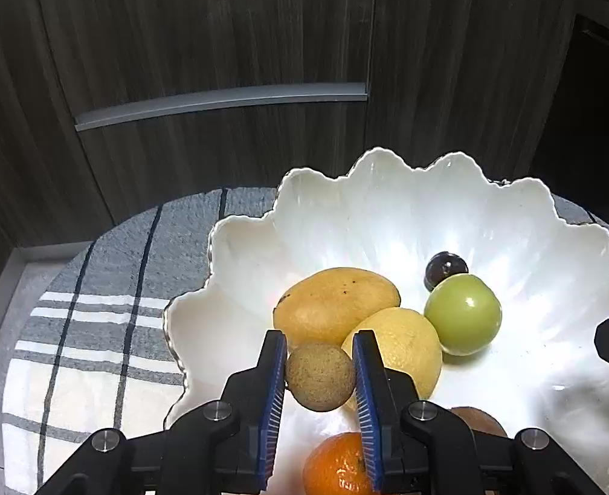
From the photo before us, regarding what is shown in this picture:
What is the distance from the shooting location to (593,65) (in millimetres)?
456

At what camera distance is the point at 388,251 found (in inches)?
10.27

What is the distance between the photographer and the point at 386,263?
26.0 centimetres

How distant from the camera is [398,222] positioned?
0.261 meters

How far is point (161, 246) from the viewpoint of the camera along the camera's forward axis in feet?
0.972

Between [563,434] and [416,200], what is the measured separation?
19.2 centimetres

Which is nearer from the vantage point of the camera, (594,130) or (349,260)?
(349,260)

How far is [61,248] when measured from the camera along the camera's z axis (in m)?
0.866

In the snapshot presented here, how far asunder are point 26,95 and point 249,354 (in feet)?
2.393

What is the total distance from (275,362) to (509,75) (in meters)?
0.763

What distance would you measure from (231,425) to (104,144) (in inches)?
29.69

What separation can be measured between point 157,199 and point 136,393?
64.7cm

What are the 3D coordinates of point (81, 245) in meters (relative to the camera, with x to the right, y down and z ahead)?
(-0.596, -0.006, 0.864)

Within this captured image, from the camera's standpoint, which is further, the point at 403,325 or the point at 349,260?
the point at 349,260

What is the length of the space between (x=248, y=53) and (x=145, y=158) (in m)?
0.301

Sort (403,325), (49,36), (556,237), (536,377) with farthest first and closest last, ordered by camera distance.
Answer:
(49,36) > (556,237) > (536,377) > (403,325)

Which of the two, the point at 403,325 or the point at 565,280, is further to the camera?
the point at 565,280

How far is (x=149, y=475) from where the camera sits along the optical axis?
61 millimetres

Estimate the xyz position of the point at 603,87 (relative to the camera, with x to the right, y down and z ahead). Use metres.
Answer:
(0.521, -0.283, 0.449)

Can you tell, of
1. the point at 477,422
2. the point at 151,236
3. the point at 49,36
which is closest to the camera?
the point at 477,422

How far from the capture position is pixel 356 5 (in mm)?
519

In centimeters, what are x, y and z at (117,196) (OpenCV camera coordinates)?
(-42.6, -11.5, 76.6)

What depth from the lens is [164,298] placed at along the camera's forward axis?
0.260 meters
